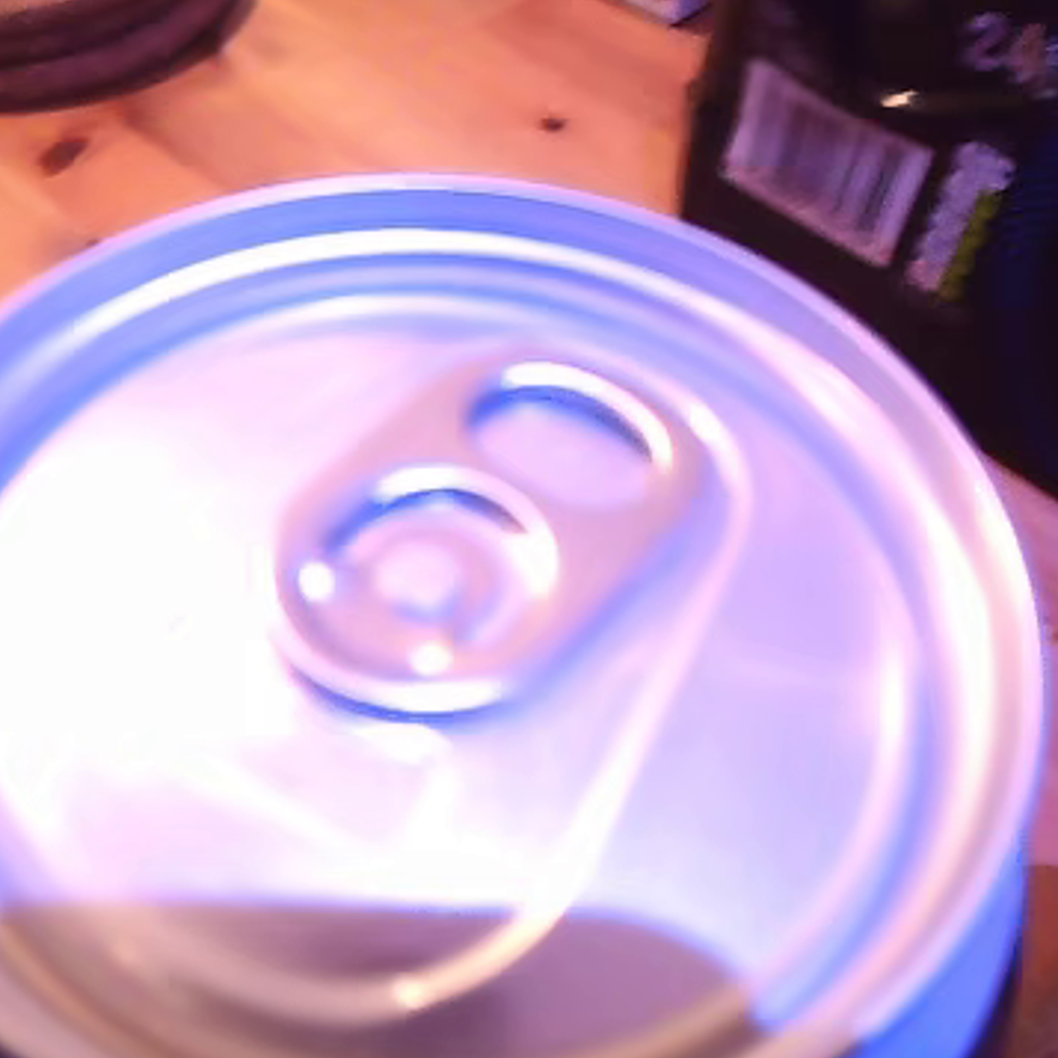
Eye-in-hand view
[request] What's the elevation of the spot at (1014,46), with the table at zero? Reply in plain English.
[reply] Measured up from the table, the spot at (1014,46) is at 10.3 centimeters.
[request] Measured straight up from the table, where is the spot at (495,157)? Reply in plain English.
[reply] Relative to the table, the height of the spot at (495,157) is 0.0 centimeters.
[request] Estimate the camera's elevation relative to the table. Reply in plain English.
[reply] The camera is 27.5 centimeters above the table.
